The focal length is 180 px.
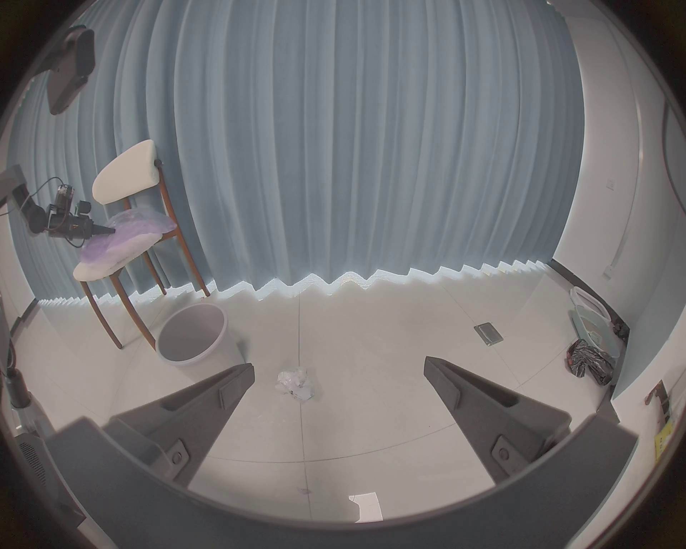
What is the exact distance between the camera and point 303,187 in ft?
2.303

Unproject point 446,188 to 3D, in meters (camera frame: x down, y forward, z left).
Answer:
(-0.393, 0.733, -0.480)

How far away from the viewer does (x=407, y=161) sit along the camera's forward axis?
655 mm

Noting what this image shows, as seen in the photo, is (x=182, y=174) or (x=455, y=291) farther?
(x=455, y=291)

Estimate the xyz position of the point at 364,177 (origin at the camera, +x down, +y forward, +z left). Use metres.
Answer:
(-0.389, 0.685, -0.090)

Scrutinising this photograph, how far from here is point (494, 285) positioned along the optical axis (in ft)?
2.999

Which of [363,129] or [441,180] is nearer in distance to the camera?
[363,129]

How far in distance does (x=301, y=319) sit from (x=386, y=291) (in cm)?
43.9

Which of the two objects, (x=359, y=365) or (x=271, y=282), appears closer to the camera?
(x=359, y=365)

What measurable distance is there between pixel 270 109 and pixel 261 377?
910 millimetres

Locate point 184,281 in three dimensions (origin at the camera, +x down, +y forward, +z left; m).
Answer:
(0.036, 0.886, 0.918)

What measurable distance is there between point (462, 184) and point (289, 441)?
1.171 meters

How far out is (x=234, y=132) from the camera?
51.0 cm

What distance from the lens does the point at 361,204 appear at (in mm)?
749

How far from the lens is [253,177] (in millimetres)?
659

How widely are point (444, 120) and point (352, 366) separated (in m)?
1.009

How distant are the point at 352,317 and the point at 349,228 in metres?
0.388

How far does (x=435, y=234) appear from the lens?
86.3 centimetres

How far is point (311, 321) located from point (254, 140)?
30.22 inches

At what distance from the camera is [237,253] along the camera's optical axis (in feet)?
2.725

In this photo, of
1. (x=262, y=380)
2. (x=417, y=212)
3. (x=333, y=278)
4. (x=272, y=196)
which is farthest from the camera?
(x=333, y=278)

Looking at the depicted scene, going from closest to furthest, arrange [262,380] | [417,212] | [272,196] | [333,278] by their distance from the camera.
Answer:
[262,380], [272,196], [417,212], [333,278]

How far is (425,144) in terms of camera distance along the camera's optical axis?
0.614 m
